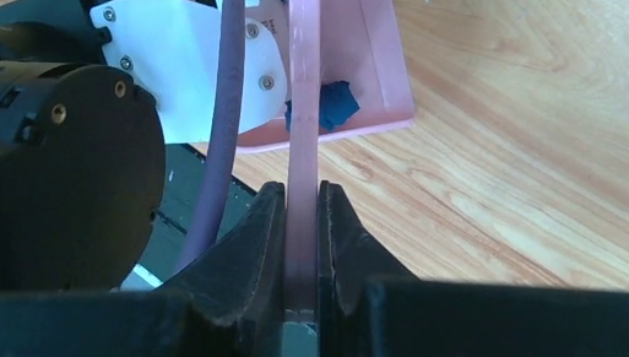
Operator: In the actual world, the brush handle located at (307, 85) is how far from pixel (518, 191), in centimeters?
Robot: 19.4 centimeters.
Operator: What's the camera's distance to the brush handle located at (307, 85), in centimeters?
Robot: 12.7 centimeters.
Operator: Which sits further from the lens, pixel (37, 119) or pixel (518, 191)?
Robot: Pixel (518, 191).
Operator: Guess how far pixel (502, 106) is from the lens. Measure in centimeters.
Robot: 26.9 centimeters.
Operator: Which is the more faraway one, pixel (614, 47) or pixel (28, 71)?
Robot: Pixel (614, 47).
Operator: Depth estimate for pixel (575, 99), please. Measure in centimeters.
Robot: 25.5 centimeters.
Operator: How far is it from pixel (614, 47) over to pixel (502, 106), in centimeters?
Robot: 5.6 centimeters.
Operator: Pixel (482, 46) is how far from pixel (575, 99), in centimeters?
Robot: 5.1 centimeters.
